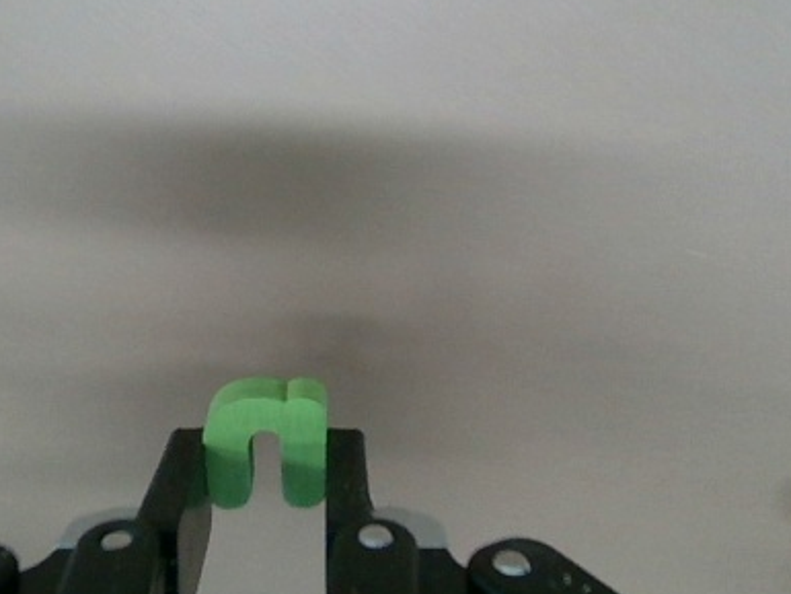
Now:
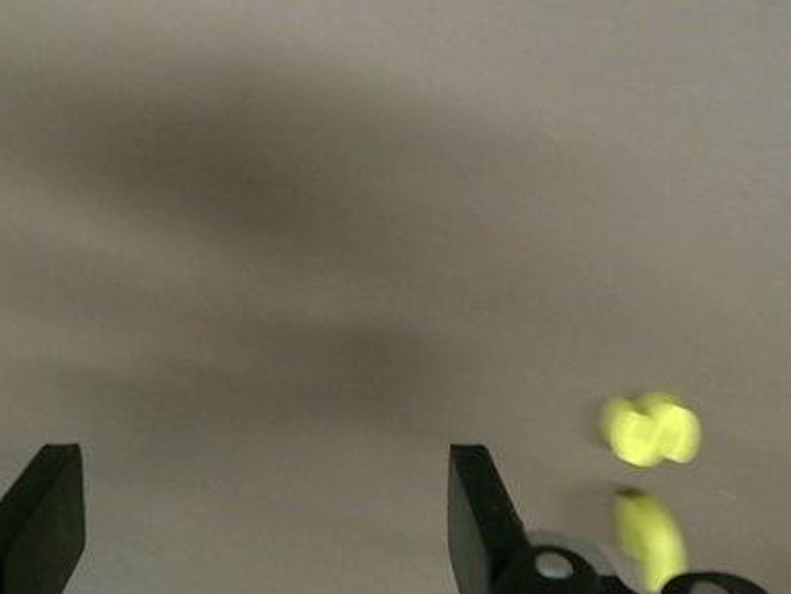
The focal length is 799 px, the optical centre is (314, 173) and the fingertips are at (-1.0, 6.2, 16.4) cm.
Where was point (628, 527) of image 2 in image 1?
out of view
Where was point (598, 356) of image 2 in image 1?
[785, 436]
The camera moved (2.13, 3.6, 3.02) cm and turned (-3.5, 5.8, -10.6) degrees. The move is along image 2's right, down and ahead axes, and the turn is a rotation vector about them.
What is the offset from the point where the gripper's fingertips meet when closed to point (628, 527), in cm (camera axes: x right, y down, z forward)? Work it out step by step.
Same point in image 1: out of view, so can't triangulate
Estimated depth ≈ 25.0 cm
Right of the camera = (x − centre x) × depth ÷ focal length = (628 − 314) × 25.0 ÷ 799 = 9.8 cm
Down from the camera = (y − centre y) × depth ÷ focal length = (527 − 173) × 25.0 ÷ 799 = 11.1 cm
From the fingertips = (right, down, depth) − fingertips = (9.8, 11.1, 25.0) − (-1.0, 6.2, 16.4) = (10.8, 4.9, 8.6) cm
Between the fingers? no
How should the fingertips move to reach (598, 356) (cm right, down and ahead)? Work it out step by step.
Same point in image 1: (785, 436)
Lens distortion: small
Without the rotation = (785, 436) rotated by (3.5, -5.8, 10.6) degrees = (627, 441)
Disparity in y = 441 − 356 = 85 px
Pixels from centre = 441 − 173 = 268 px
Depth = (focal length × move down − pixels from centre × move ahead) ÷ disparity = (799 × 3.6 − 268 × 3.02) ÷ 85 = (2876.4 − 809.36) ÷ 85 = 2067.04 ÷ 85 = 24.3 cm
Right of the camera = (x − centre x) × depth ÷ focal length = (598 − 314) × 24.3 ÷ 799 = 8.6 cm
Down from the camera = (y − centre y) × depth ÷ focal length = (356 − 173) × 24.3 ÷ 799 = 5.6 cm
From the fingertips = (right, down, depth) − fingertips = (8.6, 5.6, 24.3) − (-1.0, 6.2, 16.4) = (9.6, -0.6, 7.9) cm
Between the fingers? no
